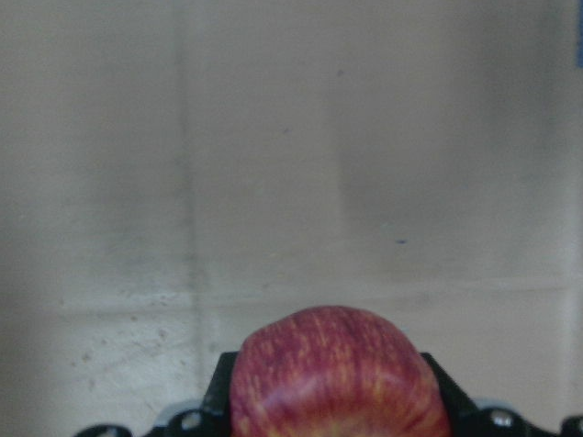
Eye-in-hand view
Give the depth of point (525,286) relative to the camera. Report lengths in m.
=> 0.278 m.
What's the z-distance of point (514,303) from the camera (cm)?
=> 27.9 cm.
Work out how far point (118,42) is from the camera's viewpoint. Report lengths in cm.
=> 25.8 cm.
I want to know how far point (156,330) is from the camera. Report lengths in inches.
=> 10.9 in.
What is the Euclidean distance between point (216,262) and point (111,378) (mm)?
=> 104 mm.
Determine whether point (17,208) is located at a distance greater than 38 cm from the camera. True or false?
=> False.
